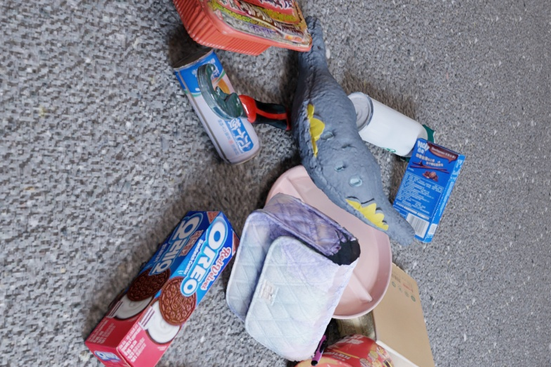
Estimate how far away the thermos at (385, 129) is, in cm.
108.0
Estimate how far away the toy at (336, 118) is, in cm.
90.3
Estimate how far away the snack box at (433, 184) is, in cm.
108.9
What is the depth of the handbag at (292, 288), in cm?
76.9
